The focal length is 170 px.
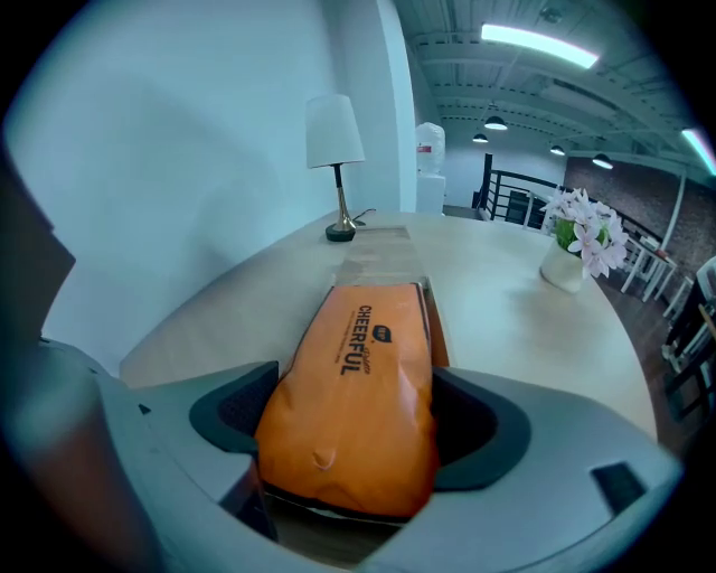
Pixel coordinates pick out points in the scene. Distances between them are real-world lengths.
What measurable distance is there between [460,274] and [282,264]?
0.41 m

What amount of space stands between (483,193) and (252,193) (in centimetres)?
427.8

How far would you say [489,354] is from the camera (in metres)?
0.17

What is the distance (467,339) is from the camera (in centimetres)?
19.2

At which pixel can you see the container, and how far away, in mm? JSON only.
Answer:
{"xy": [375, 256], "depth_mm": 240}

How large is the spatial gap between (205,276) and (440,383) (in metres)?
0.56

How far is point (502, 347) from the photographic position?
171 millimetres

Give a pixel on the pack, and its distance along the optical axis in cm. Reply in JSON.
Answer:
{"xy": [359, 381], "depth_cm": 7.4}

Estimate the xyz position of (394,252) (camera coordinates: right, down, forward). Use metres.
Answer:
(0.057, -0.048, 0.246)

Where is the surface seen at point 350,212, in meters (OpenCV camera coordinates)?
(-0.027, -0.337, 0.745)

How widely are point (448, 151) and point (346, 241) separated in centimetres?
588.5

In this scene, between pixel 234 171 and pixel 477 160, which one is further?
pixel 477 160

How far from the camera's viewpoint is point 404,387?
6.9cm

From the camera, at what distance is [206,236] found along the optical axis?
0.36 meters

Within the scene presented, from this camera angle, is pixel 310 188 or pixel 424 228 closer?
pixel 424 228

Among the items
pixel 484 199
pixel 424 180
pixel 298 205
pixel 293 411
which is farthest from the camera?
pixel 484 199

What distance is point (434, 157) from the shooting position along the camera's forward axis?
3.909 feet

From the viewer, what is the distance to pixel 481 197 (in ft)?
9.85

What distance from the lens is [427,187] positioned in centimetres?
131.7
